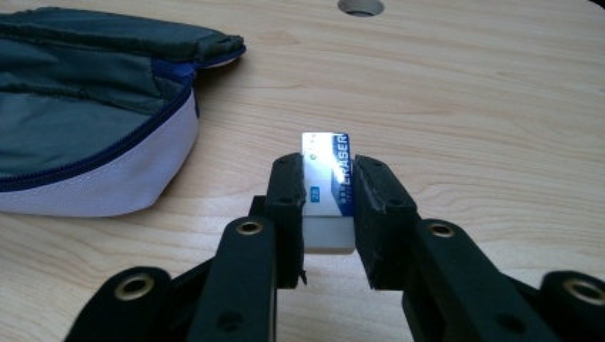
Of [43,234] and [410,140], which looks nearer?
[43,234]

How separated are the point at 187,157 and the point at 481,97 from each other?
0.220 meters

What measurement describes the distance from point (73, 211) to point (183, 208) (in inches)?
2.00

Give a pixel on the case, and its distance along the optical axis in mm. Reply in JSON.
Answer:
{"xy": [86, 114], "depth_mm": 213}

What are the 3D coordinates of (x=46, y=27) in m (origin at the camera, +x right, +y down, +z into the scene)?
(-0.173, -0.097, 0.208)

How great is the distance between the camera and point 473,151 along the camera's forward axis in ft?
0.665

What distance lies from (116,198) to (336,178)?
11.2 centimetres

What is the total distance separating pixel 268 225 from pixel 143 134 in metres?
0.108

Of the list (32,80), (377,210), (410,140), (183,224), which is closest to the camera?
(377,210)

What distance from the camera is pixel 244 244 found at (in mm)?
66

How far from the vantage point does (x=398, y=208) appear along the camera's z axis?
7.4 cm

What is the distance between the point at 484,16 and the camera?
31.6 centimetres

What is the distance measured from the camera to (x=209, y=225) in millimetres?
169

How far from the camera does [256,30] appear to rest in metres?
0.295

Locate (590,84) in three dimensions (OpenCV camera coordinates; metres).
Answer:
(0.231, -0.069, 0.247)

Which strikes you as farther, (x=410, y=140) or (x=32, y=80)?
(x=32, y=80)

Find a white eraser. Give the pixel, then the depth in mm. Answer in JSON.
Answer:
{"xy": [327, 167], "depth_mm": 106}

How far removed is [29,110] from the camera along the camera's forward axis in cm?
21.7

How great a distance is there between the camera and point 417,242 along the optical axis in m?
0.071
